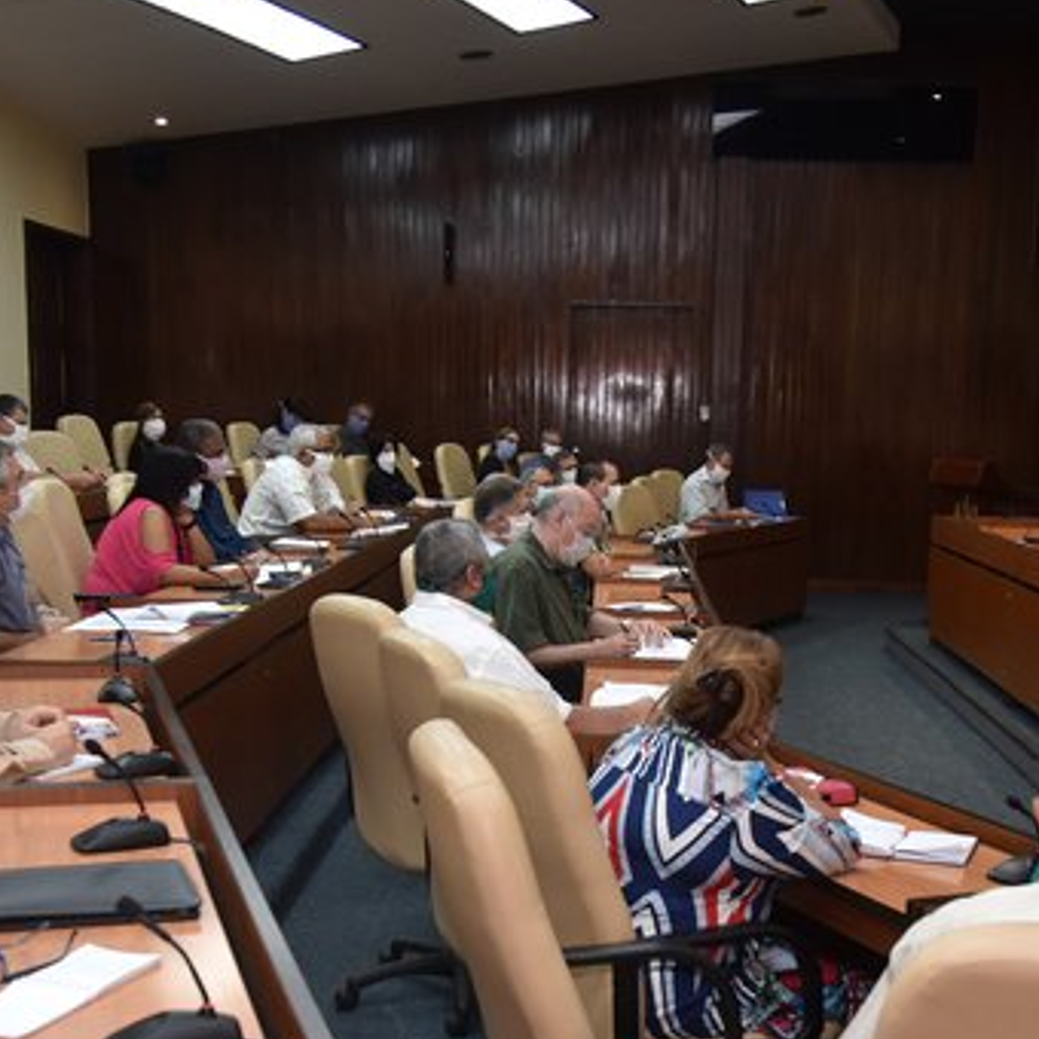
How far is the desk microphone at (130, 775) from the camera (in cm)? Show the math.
Opposite edges: (90, 742), (90, 855)
Actual size parallel to the image plane ~ 16.5 cm
Size in pixels = 855 - 742 = 113 px
Focal length ~ 1630 px
Distance from the camera = focal length * actual size / size in pixels = 1630 * 16.5 / 113 = 238.0 cm
